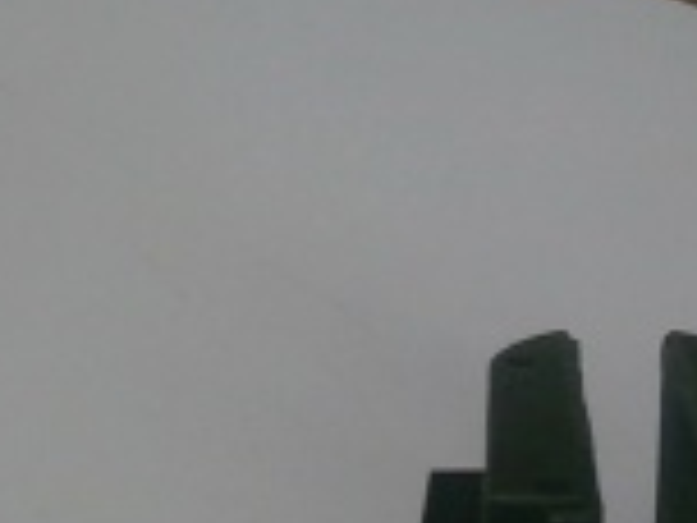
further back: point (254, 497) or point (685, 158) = Point (685, 158).
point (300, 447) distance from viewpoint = 210 millimetres.
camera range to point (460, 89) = 274 millimetres.
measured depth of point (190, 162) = 264 millimetres.
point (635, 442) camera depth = 202 millimetres.
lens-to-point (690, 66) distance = 272 millimetres.
